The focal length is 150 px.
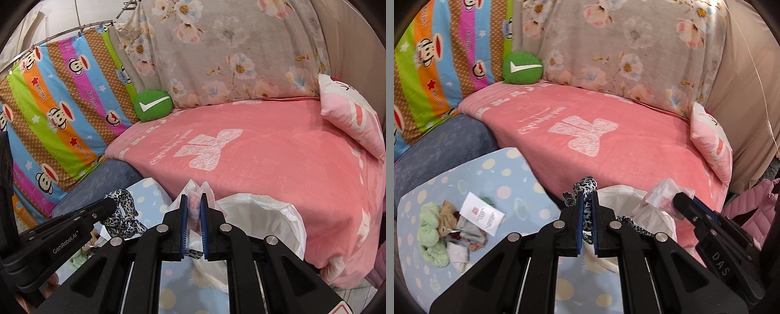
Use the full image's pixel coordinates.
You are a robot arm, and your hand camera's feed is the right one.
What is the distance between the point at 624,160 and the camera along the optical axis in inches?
19.13

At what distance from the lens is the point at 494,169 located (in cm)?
43.2

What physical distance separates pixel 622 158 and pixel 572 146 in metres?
0.174

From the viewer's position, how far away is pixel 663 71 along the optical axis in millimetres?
695

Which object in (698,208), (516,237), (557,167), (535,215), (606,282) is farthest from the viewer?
(557,167)

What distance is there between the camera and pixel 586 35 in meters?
0.737

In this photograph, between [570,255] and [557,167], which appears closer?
[570,255]

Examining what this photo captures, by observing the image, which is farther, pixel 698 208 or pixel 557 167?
pixel 557 167

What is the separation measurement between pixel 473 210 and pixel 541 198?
0.196 metres

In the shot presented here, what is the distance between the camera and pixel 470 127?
615 millimetres

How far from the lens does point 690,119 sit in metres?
0.797

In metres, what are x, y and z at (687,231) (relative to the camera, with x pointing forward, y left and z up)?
(0.372, -0.341, -0.253)

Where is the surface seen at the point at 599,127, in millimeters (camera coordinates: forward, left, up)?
(624, -53, 125)

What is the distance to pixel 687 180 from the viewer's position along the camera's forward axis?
0.440 metres

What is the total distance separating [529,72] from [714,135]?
1.302 metres

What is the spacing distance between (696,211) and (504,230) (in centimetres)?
38.1

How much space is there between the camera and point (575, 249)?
6.2 cm
